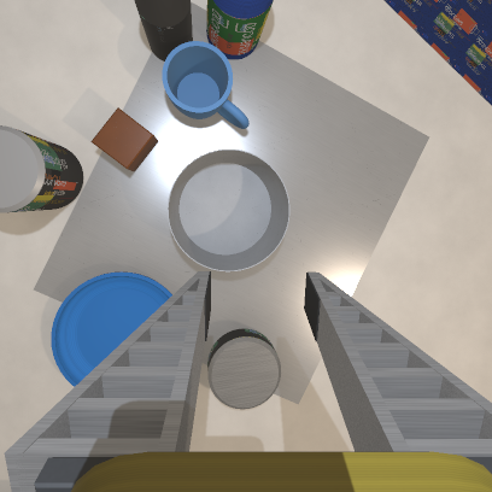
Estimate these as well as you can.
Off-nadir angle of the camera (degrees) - 10°
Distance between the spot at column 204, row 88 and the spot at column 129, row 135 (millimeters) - 108 mm
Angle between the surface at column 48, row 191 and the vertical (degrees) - 0°
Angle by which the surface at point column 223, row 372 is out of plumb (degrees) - 90°
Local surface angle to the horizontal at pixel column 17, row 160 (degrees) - 0°
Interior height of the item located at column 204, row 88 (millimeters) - 59 mm
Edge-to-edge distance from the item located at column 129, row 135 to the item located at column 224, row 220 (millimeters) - 48 mm
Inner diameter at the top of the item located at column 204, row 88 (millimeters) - 61 mm
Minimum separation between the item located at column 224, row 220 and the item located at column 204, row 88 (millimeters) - 30 mm
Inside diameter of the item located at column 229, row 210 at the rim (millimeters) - 123 mm
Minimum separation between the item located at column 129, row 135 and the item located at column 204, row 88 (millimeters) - 37 mm
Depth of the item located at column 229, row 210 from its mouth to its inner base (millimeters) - 62 mm
